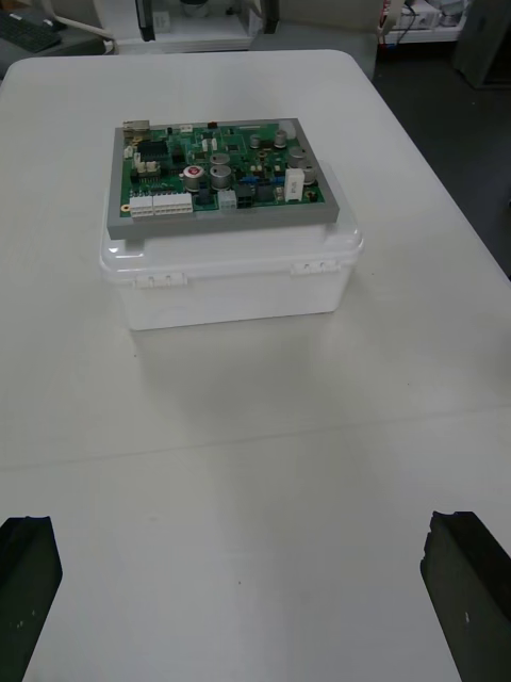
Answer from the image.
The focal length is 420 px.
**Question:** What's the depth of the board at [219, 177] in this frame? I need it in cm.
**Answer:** 35.1 cm

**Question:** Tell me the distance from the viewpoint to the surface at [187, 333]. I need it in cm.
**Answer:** 46.0 cm

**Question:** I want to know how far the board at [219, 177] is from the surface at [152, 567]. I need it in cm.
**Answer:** 31.9 cm

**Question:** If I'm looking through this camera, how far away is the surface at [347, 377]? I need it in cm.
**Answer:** 43.3 cm

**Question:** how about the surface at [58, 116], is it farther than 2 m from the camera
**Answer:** nope

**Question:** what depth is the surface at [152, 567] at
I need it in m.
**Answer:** 0.322 m

